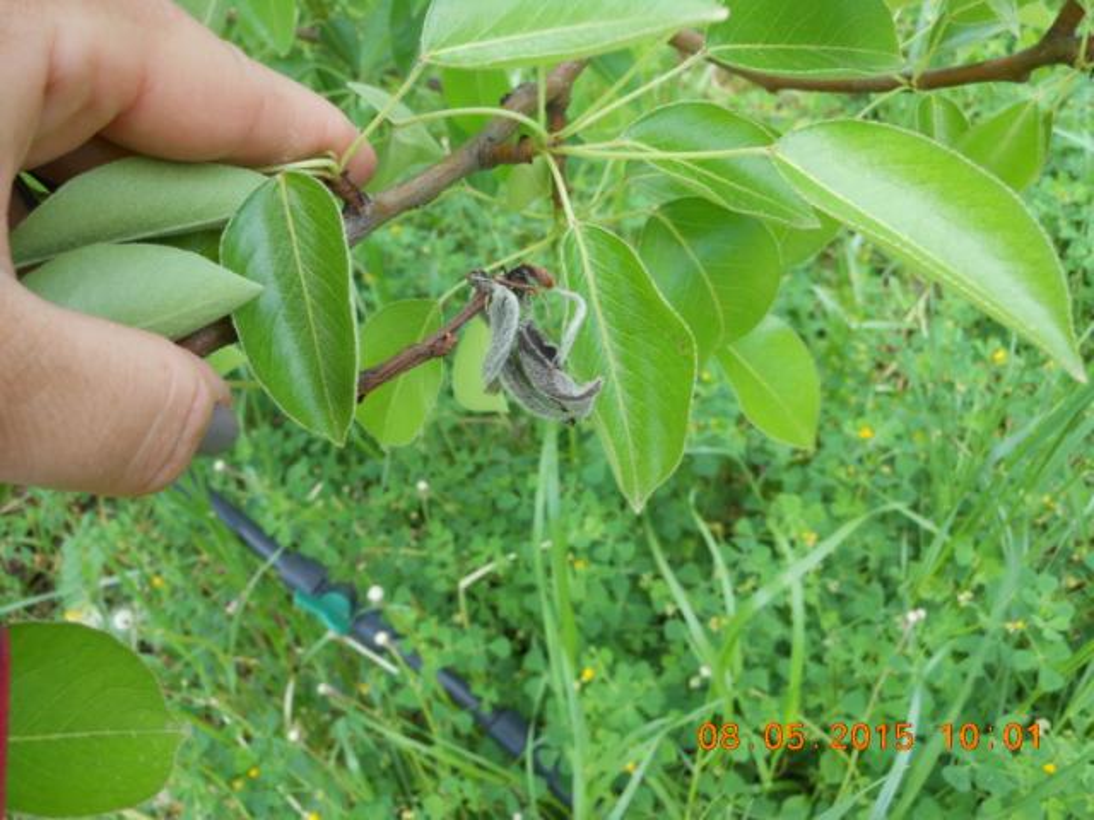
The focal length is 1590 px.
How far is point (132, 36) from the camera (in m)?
0.547
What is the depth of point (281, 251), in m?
0.518
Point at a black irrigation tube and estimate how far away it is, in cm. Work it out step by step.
Pixel: (380, 638)
Endpoints: (209, 497), (568, 791)
Apparent size = √((568 − 209)² + (791 − 497)²) = 464 px
Real size ≈ 27.0 cm
Depth = focal length × real size ÷ apparent size = 1590 × 27.0 ÷ 464 = 92.5 cm
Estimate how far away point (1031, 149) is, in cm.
60.0
